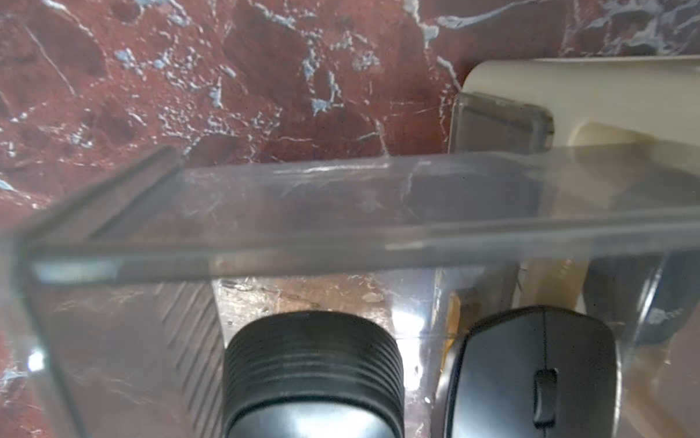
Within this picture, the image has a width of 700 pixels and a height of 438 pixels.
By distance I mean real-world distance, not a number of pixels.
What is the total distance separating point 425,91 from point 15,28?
0.169 metres

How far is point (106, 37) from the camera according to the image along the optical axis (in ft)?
0.542

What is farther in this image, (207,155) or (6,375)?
(6,375)

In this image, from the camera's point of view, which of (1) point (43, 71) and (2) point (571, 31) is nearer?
(1) point (43, 71)

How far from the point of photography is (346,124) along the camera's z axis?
191mm

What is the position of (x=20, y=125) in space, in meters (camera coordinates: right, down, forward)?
(-0.140, -0.036, 0.170)

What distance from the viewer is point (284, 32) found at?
175 mm

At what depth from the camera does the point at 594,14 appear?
0.633ft

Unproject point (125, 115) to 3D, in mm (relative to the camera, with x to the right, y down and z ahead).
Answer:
(-98, -41, 175)

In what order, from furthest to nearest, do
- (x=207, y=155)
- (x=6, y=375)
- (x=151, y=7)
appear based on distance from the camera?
(x=6, y=375), (x=207, y=155), (x=151, y=7)

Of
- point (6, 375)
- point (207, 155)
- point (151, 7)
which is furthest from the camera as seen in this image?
point (6, 375)

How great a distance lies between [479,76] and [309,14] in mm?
78

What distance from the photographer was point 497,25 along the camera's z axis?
188mm

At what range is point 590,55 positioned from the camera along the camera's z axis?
0.200m

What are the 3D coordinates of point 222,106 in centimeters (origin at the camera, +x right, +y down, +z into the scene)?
(-5.7, -4.6, 18.0)

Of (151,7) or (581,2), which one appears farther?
(581,2)

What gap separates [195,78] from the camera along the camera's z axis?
175mm

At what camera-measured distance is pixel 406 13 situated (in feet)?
0.590

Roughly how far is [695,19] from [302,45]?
19.0 cm

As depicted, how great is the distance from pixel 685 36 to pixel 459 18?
0.117m

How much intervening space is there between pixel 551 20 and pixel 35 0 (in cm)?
21.4

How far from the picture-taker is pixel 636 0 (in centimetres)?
19.4
